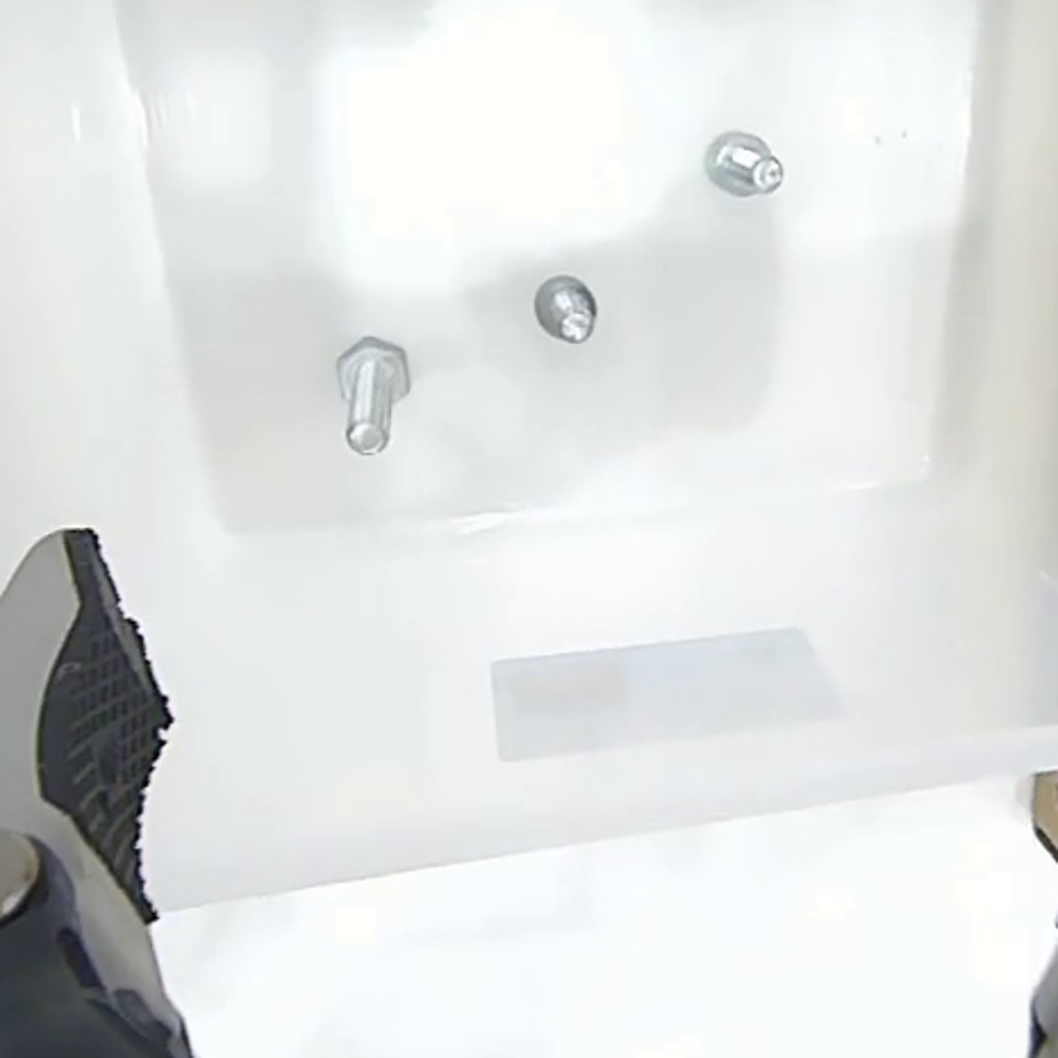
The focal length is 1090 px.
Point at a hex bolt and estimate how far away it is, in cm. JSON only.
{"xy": [376, 378], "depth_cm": 22.6}
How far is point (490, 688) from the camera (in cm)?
20.0
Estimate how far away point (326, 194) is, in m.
0.217
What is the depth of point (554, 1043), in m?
0.314
